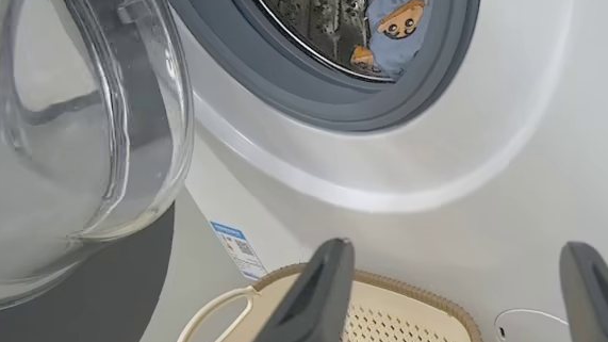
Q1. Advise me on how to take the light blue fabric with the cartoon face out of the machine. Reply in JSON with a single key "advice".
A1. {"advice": "Pinch a loose fold of the fabric and pull it out slowly through the opening, taking care not to snag it on the rubber seal."}

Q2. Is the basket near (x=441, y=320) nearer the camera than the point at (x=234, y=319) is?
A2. Yes.

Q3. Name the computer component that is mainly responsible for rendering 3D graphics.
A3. The graphics card (GPU)

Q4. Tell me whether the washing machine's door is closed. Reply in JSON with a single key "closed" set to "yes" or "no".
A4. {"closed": "no"}

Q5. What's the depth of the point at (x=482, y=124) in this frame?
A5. 358 mm.

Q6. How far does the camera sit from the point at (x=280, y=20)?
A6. 552 mm.

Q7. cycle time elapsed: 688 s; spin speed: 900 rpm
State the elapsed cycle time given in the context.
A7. 688 s

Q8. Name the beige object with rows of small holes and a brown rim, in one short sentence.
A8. It is a laundry basket.

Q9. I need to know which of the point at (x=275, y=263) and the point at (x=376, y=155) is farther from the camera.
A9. The point at (x=275, y=263).

